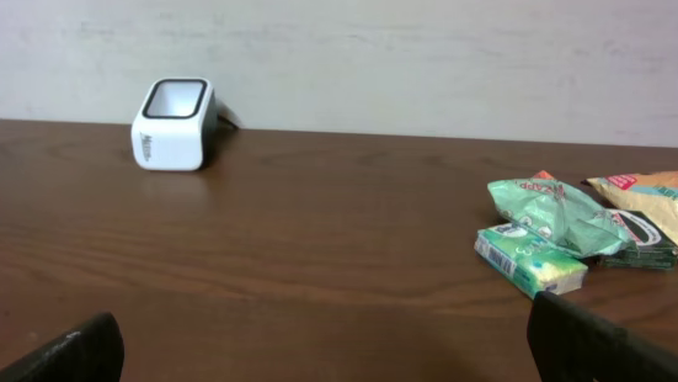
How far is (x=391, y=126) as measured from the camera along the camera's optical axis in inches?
24.00

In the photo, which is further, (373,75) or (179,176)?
(373,75)

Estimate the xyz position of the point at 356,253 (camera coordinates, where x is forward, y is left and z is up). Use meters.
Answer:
(0.377, -0.016, -0.058)

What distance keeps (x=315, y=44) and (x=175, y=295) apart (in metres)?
0.384

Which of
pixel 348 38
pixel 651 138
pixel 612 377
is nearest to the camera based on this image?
pixel 612 377

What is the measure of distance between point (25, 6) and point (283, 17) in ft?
1.237

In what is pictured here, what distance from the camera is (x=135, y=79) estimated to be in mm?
590

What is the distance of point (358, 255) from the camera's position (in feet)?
1.233

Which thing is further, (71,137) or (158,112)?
(71,137)

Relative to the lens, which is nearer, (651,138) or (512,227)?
(512,227)

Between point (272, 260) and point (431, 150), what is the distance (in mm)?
309

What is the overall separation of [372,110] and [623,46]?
0.333m

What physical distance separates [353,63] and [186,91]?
0.232 metres

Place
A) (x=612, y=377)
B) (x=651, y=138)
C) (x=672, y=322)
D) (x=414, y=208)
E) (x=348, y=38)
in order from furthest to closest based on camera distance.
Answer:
(x=651, y=138), (x=348, y=38), (x=414, y=208), (x=672, y=322), (x=612, y=377)

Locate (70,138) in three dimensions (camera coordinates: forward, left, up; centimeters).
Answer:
(57.9, 40.8, 8.0)

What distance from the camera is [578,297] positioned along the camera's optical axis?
1.112 feet

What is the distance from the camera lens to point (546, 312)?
0.087 metres

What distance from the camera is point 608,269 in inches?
14.57

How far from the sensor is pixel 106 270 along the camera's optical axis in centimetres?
34.3

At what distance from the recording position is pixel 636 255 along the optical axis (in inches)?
14.26

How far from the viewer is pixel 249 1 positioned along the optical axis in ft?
1.733

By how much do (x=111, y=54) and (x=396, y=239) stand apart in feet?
1.639

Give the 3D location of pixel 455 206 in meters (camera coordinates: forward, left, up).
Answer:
(0.453, -0.129, -0.017)
